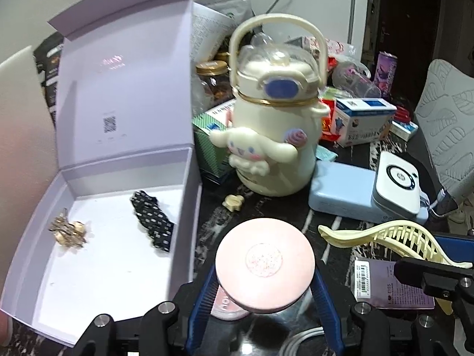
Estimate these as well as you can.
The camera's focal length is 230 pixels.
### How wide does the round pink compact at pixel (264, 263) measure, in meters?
Roughly 0.049 meters.

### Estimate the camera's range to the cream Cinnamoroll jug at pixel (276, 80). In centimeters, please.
Somewhere near 16.0 centimeters.

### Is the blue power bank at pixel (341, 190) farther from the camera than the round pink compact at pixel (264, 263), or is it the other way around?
I think the blue power bank.

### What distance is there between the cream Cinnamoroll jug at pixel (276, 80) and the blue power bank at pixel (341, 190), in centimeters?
approx 14.0 centimeters

